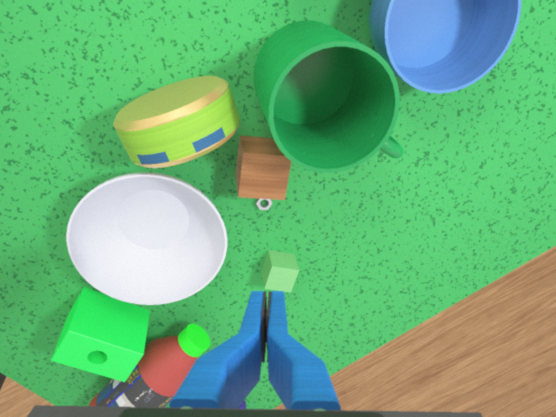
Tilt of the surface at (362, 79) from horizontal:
90 degrees
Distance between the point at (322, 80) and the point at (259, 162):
9 centimetres
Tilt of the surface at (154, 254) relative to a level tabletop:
37 degrees
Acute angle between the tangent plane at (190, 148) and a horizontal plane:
10 degrees
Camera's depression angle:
60 degrees
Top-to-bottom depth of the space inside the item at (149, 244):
4 centimetres
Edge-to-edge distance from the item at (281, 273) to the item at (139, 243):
5 centimetres
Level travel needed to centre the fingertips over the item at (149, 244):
11 centimetres
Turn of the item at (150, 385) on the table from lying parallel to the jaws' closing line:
45 degrees
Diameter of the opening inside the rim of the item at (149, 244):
12 centimetres
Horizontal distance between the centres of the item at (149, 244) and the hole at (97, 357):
12 centimetres
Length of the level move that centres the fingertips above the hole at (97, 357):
23 centimetres
